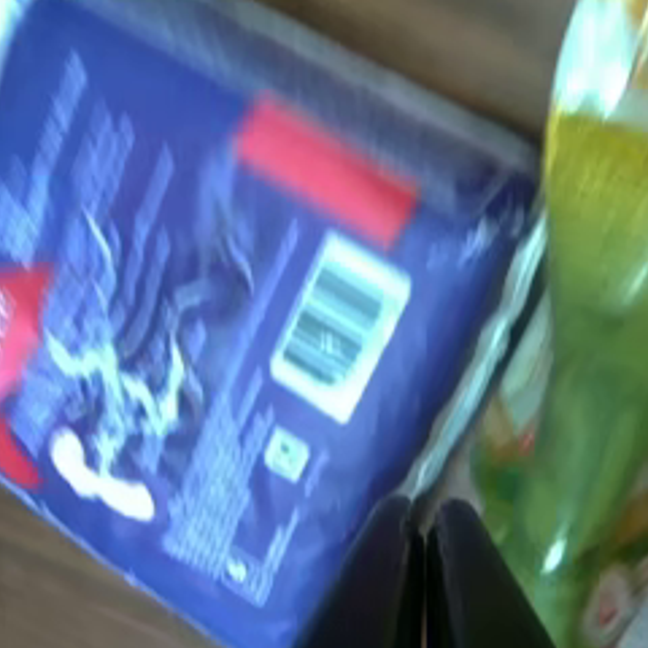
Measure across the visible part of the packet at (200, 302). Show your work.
True size ≈ 13.2 cm
Edge pixels: (79, 540), (331, 47)
Size in the image = √((331 − 79)² + (540 − 47)²) = 554 px
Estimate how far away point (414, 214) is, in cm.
16.4
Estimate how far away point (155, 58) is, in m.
0.18
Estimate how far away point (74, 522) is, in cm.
21.0
